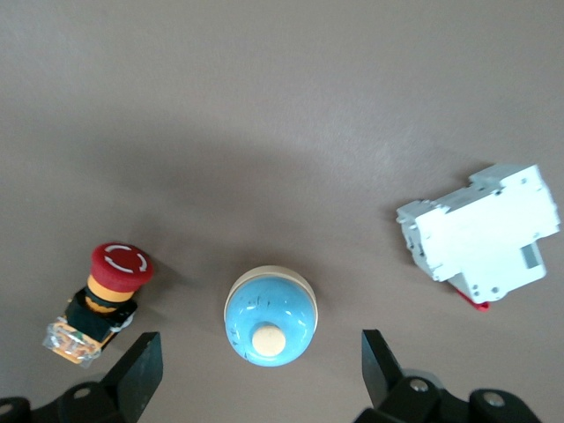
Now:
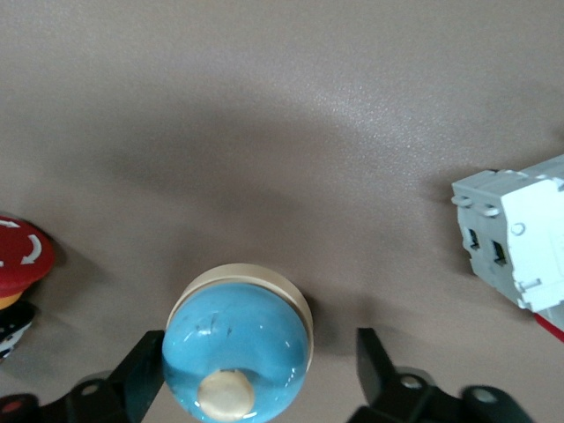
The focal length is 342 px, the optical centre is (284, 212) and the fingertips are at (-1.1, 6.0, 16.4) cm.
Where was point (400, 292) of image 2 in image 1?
[370, 278]
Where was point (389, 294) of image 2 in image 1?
[363, 280]
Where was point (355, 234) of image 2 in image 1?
[340, 243]
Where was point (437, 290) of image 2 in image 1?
[393, 275]
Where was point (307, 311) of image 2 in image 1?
[312, 293]
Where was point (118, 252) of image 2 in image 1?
[191, 262]
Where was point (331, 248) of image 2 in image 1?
[326, 252]
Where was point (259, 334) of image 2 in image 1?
[285, 305]
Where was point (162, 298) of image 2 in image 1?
[219, 290]
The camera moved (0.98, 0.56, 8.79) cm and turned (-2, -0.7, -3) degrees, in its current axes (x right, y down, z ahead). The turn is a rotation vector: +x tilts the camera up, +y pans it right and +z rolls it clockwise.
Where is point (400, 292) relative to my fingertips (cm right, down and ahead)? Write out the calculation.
Same point in image 1: (370, 278)
Lens distortion: small
With the camera's turn undone = (370, 278) rotated by (2, 0.7, 3) degrees = (371, 270)
Shift in x = 371 − 400 = -29 px
Pixels from centre = 371 − 284 = 87 px
Depth = (focal length × move right − pixels from centre × move ahead) ÷ shift = (342 × 0.98 − 87 × 8.79) ÷ (-29) = (335.16 − 764.73) ÷ (-29) = -429.57 ÷ (-29) = 14.8 cm
Right of the camera = (x − centre x) × depth ÷ focal length = (400 − 284) × 14.8 ÷ 342 = 5.0 cm
Down from the camera = (y − centre y) × depth ÷ focal length = (292 − 212) × 14.8 ÷ 342 = 3.5 cm
Offset = (right, down, depth) − fingertips = (5.0, 3.5, 14.8) − (-1.1, 6.0, 16.4) = (6.1, -2.5, -1.6) cm
If I closed now, would that point be between the fingertips? no
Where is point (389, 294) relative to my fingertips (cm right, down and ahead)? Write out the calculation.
Same point in image 1: (363, 280)
Lens distortion: small
With the camera's turn undone = (363, 280) rotated by (2, 0.7, 3) degrees = (364, 272)
Shift in x = 364 − 389 = -25 px
Pixels from centre = 364 − 284 = 80 px
Depth = (focal length × move right − pixels from centre × move ahead) ÷ shift = (342 × 0.98 − 80 × 8.79) ÷ (-25) = (335.16 − 703.2) ÷ (-25) = -368.04 ÷ (-25) = 14.7 cm
Right of the camera = (x − centre x) × depth ÷ focal length = (389 − 284) × 14.7 ÷ 342 = 4.5 cm
Down from the camera = (y − centre y) × depth ÷ focal length = (294 − 212) × 14.7 ÷ 342 = 3.5 cm
Offset = (right, down, depth) − fingertips = (4.5, 3.5, 14.7) − (-1.1, 6.0, 16.4) = (5.6, -2.5, -1.7) cm
If I closed now, would that point be between the fingertips? no
